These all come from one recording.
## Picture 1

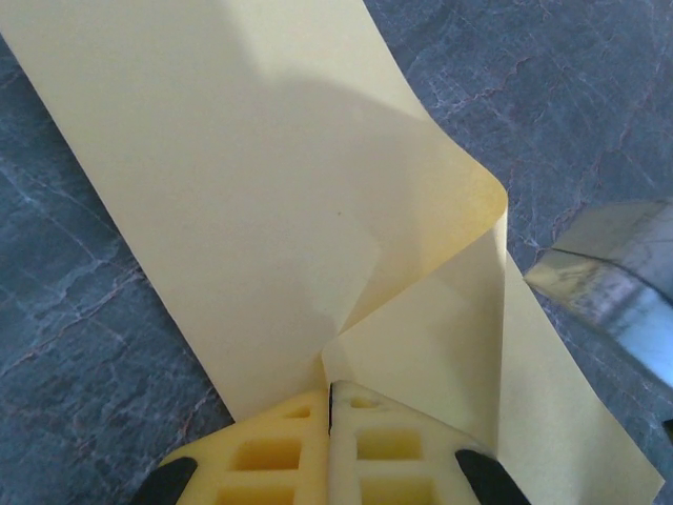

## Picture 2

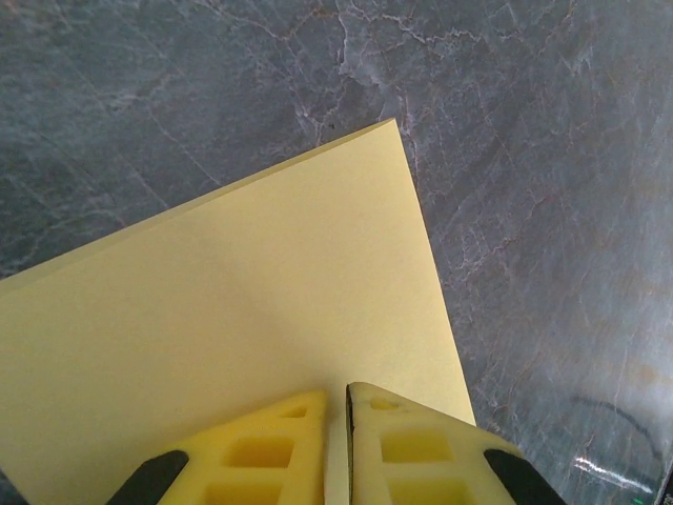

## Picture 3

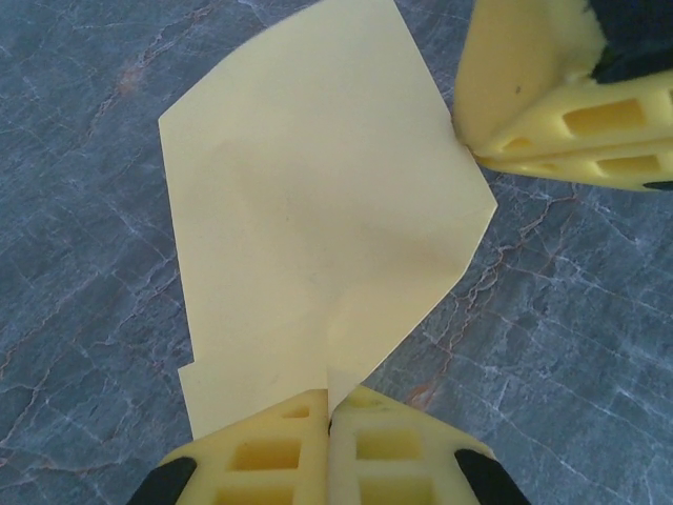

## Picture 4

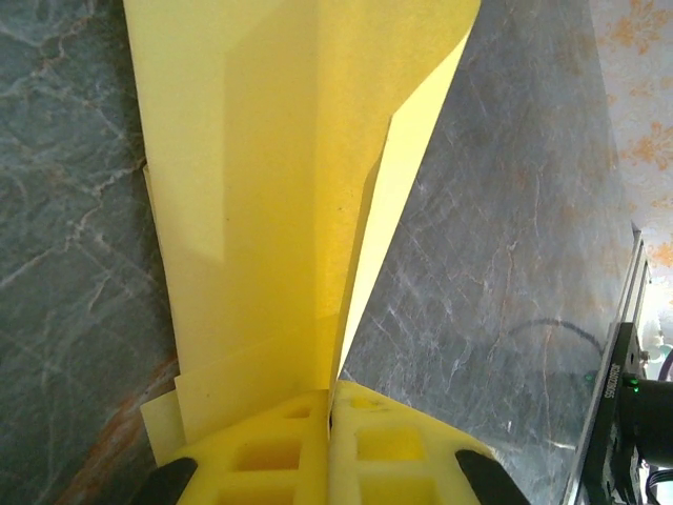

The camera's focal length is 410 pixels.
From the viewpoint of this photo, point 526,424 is 200 mm away.
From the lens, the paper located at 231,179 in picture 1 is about 99 mm away.
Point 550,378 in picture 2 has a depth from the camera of 181 mm.
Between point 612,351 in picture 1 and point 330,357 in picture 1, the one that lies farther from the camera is point 612,351 in picture 1.
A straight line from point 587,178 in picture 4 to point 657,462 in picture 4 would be 222 mm long.
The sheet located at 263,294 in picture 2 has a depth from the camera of 85 mm.
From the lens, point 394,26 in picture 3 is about 173 mm away.
